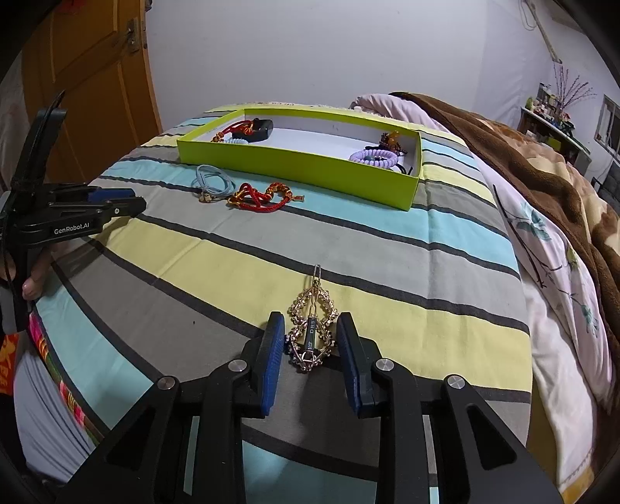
**Question:** Can you tell me whether the spot at (387, 130) or the gold hair clip located at (312, 330) is closer to the camera?
**Answer:** Should be the gold hair clip located at (312, 330).

**Question:** Tell me if the spot at (150, 145) is beyond 600 millimeters from the camera.
**Answer:** no

**Question:** The spot at (304, 86): less than 2000 millimeters from camera?
**Answer:** yes

**Question:** Distance from camera to the spot at (292, 66) minus distance to the spot at (275, 105): what is it?
**Answer:** Close to 527 millimeters.

**Question:** The spot at (485, 323) further away than the spot at (254, 75)?
**Answer:** no

**Question:** Between the gold hair clip located at (312, 330) and the spot at (387, 130), what's the distance?
**Answer:** Approximately 281 millimeters.

**Question:** how far apart the spot at (150, 145) and the spot at (485, 323)
**Answer:** Just about 521 millimeters.

